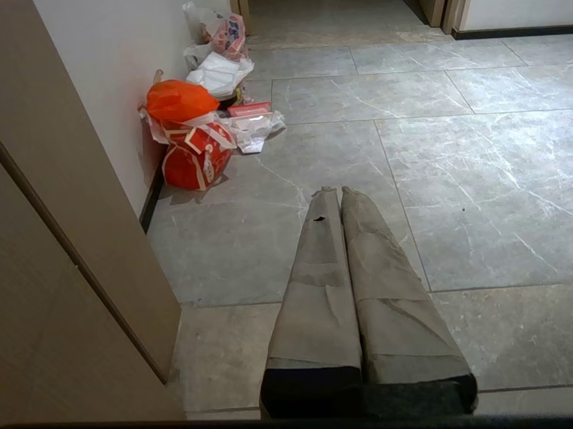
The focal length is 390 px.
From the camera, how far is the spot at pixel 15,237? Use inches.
14.6 in

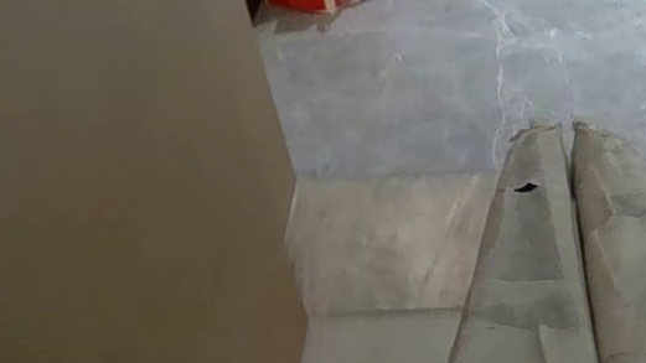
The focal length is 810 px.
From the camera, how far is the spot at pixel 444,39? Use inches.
55.7 in

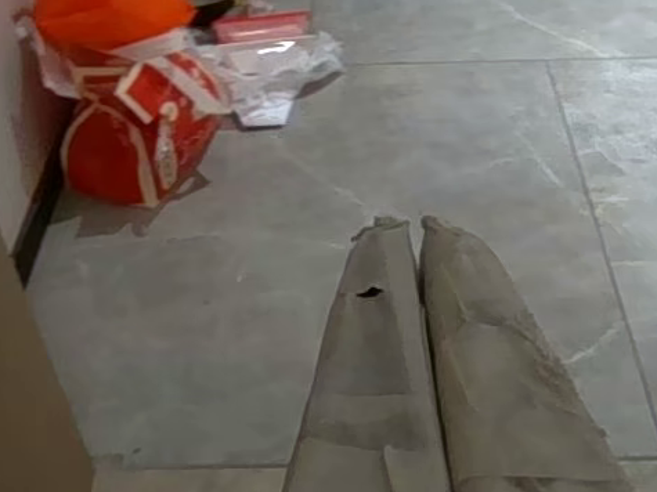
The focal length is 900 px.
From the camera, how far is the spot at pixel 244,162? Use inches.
53.8 in

